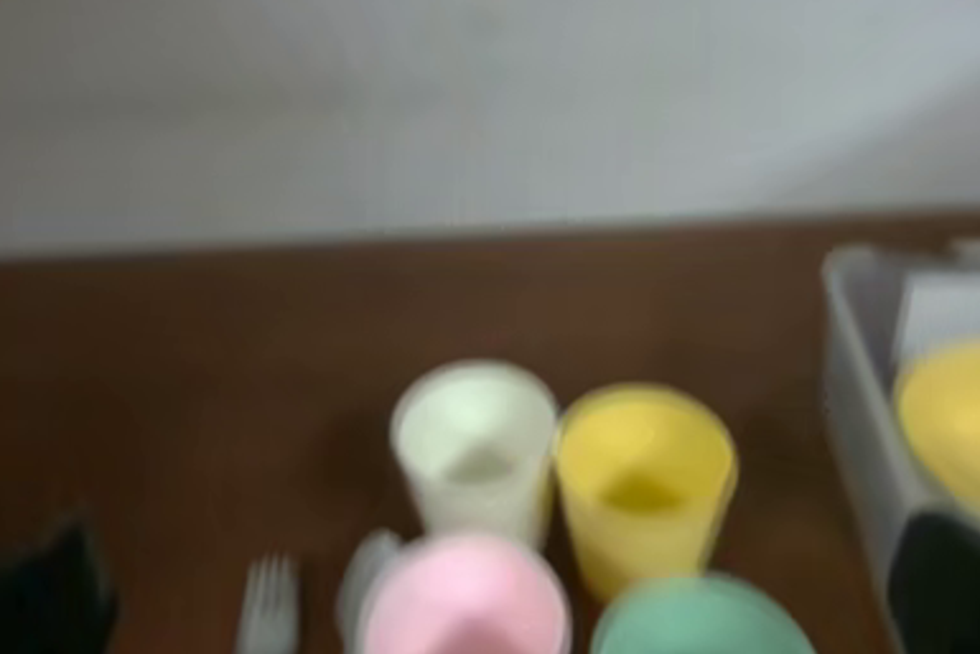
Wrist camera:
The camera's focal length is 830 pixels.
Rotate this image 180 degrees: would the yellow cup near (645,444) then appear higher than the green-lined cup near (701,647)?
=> no
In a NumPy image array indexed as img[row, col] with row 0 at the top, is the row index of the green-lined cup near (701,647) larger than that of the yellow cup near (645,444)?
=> yes
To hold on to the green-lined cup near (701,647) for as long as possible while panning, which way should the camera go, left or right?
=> right
